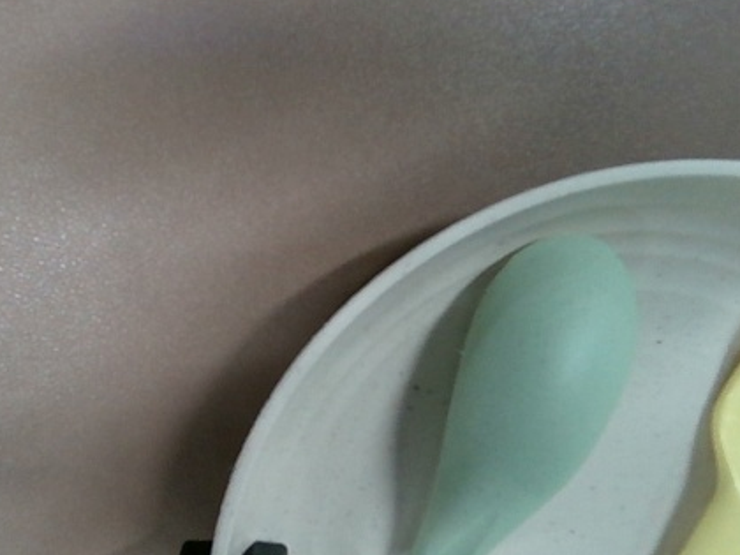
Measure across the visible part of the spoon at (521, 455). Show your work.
Real size ≈ 2.8 cm
Edges: (445, 430), (574, 472)
Size in pixels = sqrt((574 - 445)^2 + (472 - 430)^2) = 136 px
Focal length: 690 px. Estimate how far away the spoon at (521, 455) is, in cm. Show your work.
Distance = focal length * real size / size in pixels = 690 * 2.8 / 136 = 14.2 cm
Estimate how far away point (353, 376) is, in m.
0.150
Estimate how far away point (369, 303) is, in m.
0.137
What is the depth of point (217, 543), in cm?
13.7
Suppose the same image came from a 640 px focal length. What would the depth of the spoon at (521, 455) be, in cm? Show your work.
Distance = focal length * real size / size in pixels = 640 * 2.8 / 136 = 13.2 cm
